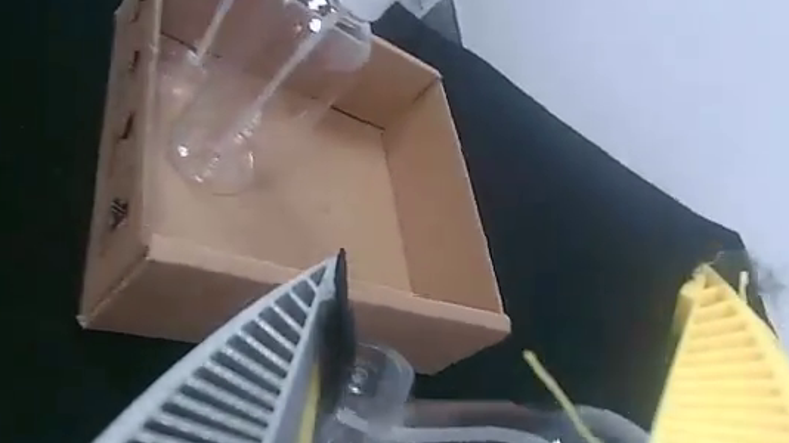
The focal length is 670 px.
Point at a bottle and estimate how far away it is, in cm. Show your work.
Position in the image: (296, 65)
Edges: (278, 7), (352, 79)
Span in pixels = √((352 - 278)² + (79 - 7)²) = 103 px
Actual span ≈ 3.9 cm
Depth = focal length · actual span / span in pixels = 670 · 3.9 / 103 = 25.4 cm
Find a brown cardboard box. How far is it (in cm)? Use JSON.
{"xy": [180, 254], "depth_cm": 19.9}
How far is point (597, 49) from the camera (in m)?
1.164
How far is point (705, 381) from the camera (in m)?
0.098
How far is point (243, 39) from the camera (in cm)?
28.2
